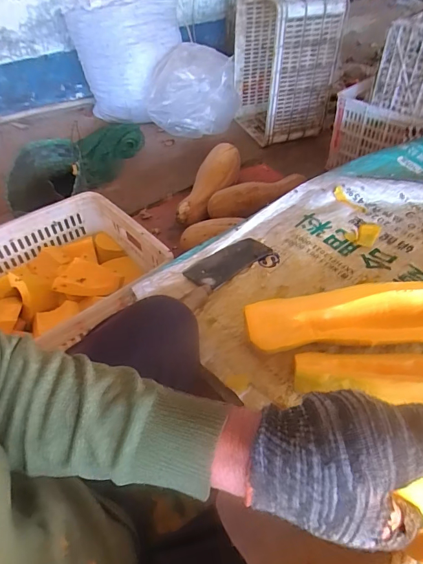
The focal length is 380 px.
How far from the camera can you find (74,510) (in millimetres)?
302

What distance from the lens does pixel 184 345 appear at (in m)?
0.536

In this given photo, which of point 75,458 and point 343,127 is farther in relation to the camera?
point 343,127

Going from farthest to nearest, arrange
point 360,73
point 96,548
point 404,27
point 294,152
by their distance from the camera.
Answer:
point 360,73
point 294,152
point 404,27
point 96,548

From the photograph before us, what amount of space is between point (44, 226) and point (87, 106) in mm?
1196

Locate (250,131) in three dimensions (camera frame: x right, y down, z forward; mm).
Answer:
(183, -702, 1783)

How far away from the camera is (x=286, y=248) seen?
2.428 feet

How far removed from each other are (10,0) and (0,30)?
116mm

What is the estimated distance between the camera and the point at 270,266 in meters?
0.713

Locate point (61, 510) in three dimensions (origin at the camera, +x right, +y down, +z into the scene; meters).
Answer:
(-0.114, 0.174, 0.291)

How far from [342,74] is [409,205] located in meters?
1.927

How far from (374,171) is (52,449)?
0.927m

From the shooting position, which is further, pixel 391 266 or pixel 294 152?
pixel 294 152

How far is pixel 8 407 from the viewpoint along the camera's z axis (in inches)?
10.34

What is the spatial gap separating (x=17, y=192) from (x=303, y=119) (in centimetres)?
117.3

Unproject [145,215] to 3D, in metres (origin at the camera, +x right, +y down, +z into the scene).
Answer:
(-0.227, -0.227, 1.307)

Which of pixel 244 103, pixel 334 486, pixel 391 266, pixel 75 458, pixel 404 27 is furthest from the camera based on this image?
pixel 244 103

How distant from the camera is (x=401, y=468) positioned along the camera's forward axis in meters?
0.205

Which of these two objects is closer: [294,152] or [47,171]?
[47,171]

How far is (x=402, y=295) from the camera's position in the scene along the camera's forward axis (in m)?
0.580

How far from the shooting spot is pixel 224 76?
1.686m

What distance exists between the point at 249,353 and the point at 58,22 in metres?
1.737

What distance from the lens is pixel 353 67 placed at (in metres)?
2.398
